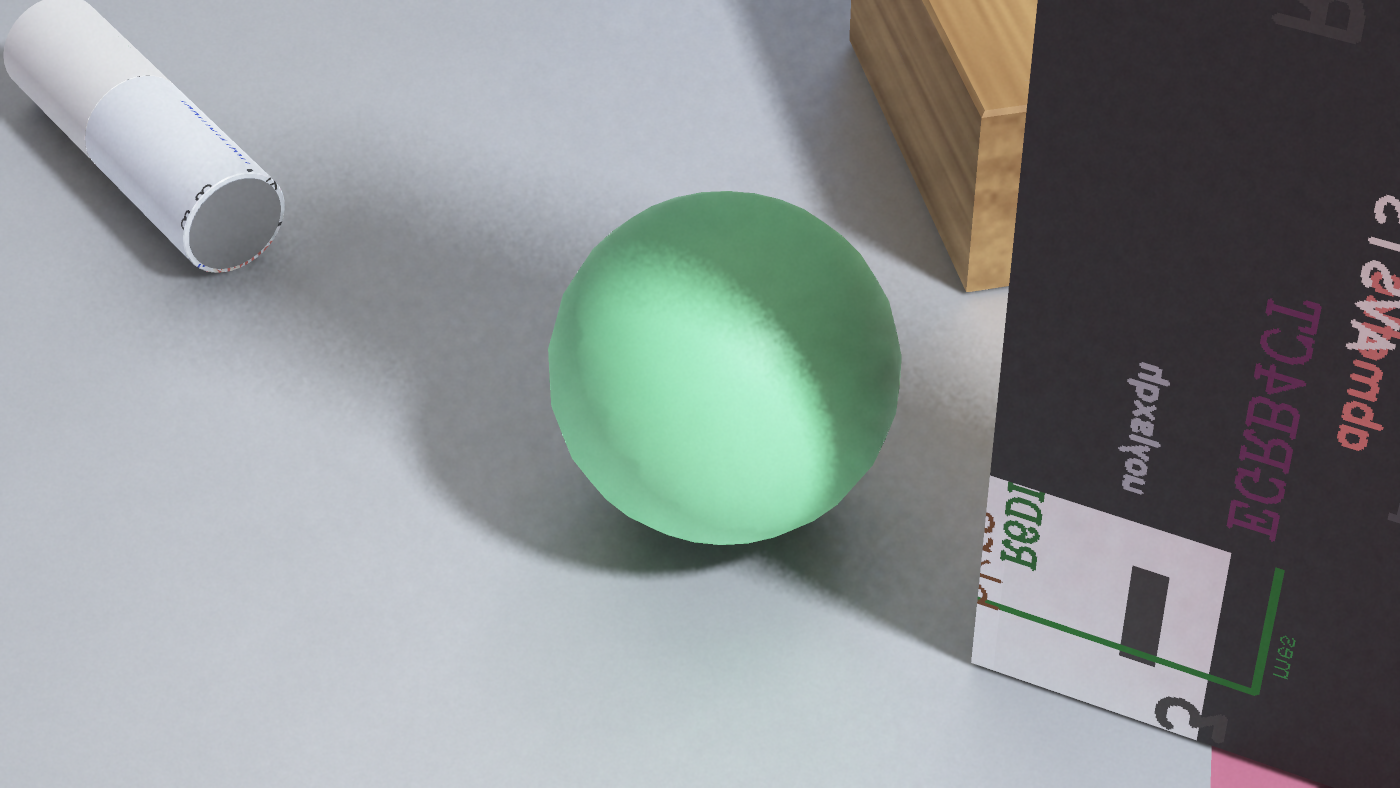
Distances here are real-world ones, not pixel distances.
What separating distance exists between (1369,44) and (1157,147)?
3.4cm

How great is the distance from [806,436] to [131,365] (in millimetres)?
134

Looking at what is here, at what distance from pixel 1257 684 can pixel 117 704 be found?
0.175 meters

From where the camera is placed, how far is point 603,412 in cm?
43.4

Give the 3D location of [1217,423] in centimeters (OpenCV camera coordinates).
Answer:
(7.2, 0.4, 39.1)

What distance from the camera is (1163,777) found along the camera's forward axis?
42.9 centimetres

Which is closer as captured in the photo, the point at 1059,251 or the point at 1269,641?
the point at 1059,251

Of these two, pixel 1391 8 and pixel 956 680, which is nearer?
pixel 1391 8

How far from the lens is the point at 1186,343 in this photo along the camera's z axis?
0.384 m

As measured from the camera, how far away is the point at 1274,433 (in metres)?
0.387

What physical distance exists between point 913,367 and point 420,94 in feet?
0.401

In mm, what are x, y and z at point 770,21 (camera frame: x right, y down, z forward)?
(14, -76, 574)

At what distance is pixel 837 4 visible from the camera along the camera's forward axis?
22.78 inches

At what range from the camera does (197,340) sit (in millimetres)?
502

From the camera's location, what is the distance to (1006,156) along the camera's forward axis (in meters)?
0.491

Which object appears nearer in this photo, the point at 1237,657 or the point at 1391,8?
the point at 1391,8

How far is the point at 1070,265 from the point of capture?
38.5 centimetres
